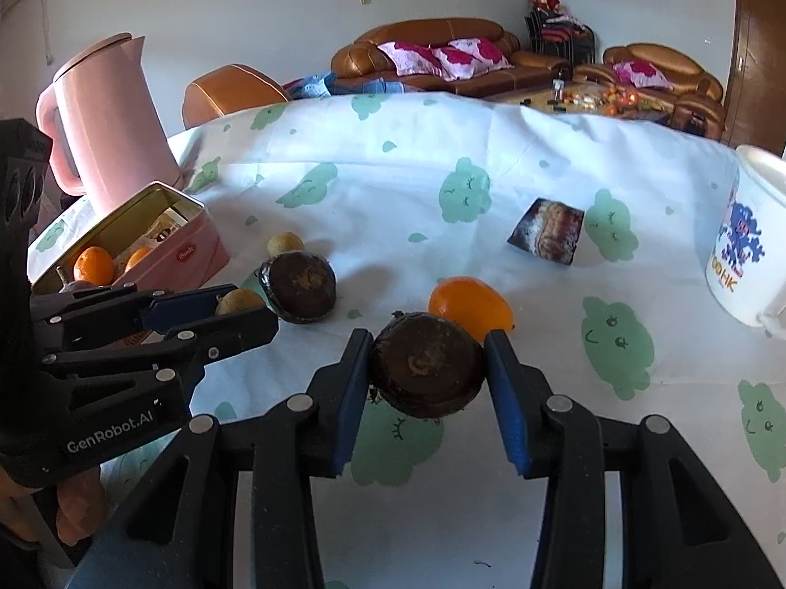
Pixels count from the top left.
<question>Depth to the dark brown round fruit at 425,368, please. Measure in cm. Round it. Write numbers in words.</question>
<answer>ten centimetres</answer>
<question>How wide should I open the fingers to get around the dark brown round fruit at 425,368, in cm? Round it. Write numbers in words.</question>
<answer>four centimetres</answer>
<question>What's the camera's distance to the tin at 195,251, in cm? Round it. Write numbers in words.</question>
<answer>twenty centimetres</answer>
